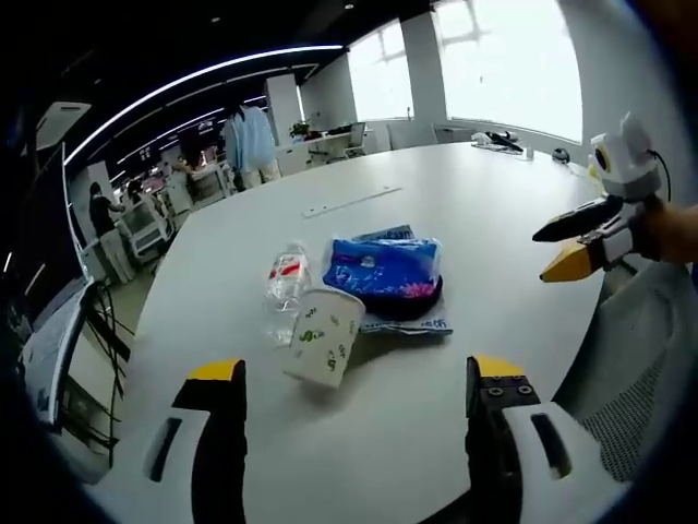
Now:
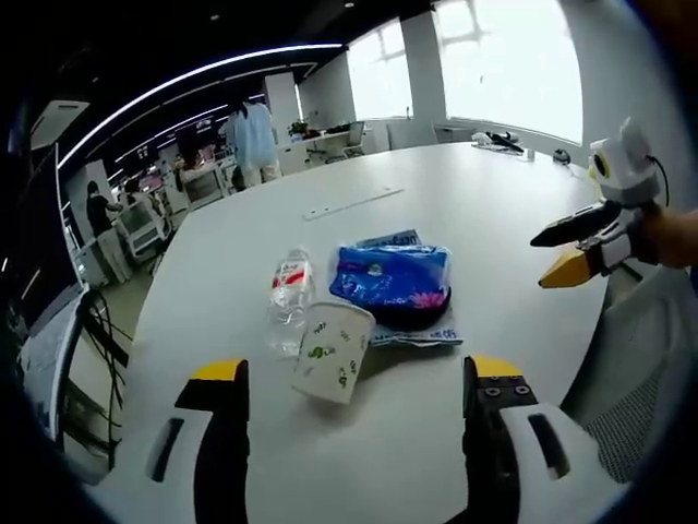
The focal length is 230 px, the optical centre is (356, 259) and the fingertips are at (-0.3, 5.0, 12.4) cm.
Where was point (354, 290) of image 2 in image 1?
[347, 281]
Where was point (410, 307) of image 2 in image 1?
[400, 296]
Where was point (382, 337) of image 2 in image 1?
[372, 325]
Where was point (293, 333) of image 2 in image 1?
[288, 321]
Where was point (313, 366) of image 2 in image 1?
[303, 349]
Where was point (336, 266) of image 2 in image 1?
[330, 258]
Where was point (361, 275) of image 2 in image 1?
[354, 266]
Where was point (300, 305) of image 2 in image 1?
[295, 294]
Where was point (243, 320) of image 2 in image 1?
[241, 312]
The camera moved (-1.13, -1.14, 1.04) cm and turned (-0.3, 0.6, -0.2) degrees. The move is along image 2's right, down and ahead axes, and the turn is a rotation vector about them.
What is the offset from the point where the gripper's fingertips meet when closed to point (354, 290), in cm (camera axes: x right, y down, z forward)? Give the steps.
In image 1: (347, 281)
Lens distortion: too large to triangulate
Depth by eye ≈ 25.1 cm
Right of the camera = (x - centre x) · depth / focal length = (354 - 356) · 25.1 / 230 = -0.2 cm
Down from the camera = (y - centre y) · depth / focal length = (290 - 259) · 25.1 / 230 = 3.4 cm
From the fingertips = (right, down, depth) - fingertips = (-0.2, 3.4, 25.1) - (-0.3, 5.0, 12.4) = (0.1, -1.6, 12.7) cm
Would closing now pinch that exact spot? no
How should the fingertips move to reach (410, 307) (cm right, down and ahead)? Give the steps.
In image 1: (400, 296)
Lens distortion: small
Without the rotation = (400, 296) rotated by (0.3, -0.6, 0.2) degrees = (397, 295)
Parallax in x = 397 - 410 = -13 px
Pixels from centre = 397 - 356 = 41 px
Depth = (focal length · move right - pixels from centre · move ahead) / parallax = (230 · (-1.13) - 41 · 1.04) / (-13) = (-259.9 - 42.64) / (-13) = -302.54 / (-13) = 23.3 cm
Right of the camera ≈ 5.7 cm
Down from the camera ≈ 5.0 cm
From the fingertips = (right, down, depth) - fingertips = (5.7, 5.0, 23.3) - (-0.3, 5.0, 12.4) = (6.0, 0.0, 10.9) cm
Would closing now pinch that exact spot? no
